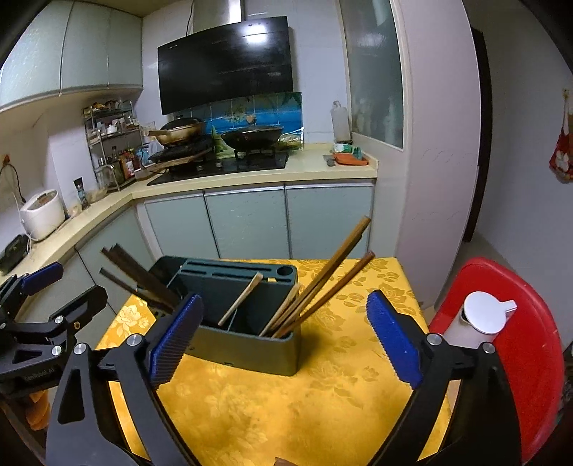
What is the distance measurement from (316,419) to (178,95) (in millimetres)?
1551

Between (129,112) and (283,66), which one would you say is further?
(129,112)

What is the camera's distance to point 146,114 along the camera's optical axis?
1.206 meters

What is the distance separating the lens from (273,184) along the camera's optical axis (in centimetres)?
90.4

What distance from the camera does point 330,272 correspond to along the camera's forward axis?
0.724ft

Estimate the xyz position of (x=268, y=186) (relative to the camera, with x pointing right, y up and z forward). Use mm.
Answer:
(-68, 204, 909)

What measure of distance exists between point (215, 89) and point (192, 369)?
1339mm

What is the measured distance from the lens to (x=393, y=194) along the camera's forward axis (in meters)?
0.698

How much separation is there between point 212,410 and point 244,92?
1.363 metres

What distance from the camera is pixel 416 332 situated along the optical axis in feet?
0.245

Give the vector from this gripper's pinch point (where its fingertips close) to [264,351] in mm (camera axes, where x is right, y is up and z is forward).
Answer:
(-25, -108, 117)

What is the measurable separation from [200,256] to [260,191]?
19.50 inches

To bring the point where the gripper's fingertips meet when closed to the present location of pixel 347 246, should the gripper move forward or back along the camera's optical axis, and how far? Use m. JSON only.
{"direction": "forward", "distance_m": 0.077}

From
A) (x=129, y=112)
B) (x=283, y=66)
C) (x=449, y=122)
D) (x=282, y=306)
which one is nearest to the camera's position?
(x=282, y=306)

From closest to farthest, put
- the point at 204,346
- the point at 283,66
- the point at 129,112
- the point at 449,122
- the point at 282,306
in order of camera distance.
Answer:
1. the point at 282,306
2. the point at 204,346
3. the point at 449,122
4. the point at 283,66
5. the point at 129,112

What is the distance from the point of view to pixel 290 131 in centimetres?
128.5

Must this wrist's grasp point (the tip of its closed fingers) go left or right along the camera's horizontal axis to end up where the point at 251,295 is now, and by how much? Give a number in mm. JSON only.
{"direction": "left", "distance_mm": 41}

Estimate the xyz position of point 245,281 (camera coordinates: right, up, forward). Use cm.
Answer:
(-4.4, -5.3, 24.6)

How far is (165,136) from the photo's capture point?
0.958 meters

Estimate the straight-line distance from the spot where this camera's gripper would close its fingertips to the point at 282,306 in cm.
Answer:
9.4

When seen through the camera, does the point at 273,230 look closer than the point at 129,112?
Yes

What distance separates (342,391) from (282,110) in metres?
1.396

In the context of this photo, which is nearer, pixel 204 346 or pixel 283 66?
pixel 204 346

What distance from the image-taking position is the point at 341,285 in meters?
0.194

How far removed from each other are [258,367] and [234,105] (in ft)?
4.609

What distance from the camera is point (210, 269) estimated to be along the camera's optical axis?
26.7 centimetres

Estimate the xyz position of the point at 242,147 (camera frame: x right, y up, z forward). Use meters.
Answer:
(-0.203, 0.430, 1.006)
